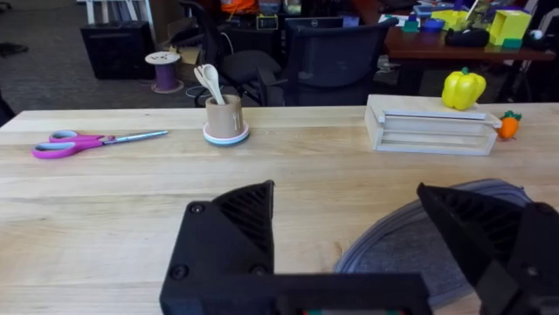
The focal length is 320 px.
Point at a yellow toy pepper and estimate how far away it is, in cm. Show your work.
Pixel: (465, 84)
Edge pixels: (446, 80), (477, 99)
Size in the image = √((477 − 446)² + (99 − 80)²) = 36 px
Real size ≈ 5.6 cm
Distance = focal length × real size / size in the image = 320 × 5.6 / 36 = 49.8 cm
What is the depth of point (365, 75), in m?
1.359
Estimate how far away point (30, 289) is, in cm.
30.7
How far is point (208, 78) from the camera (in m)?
0.504
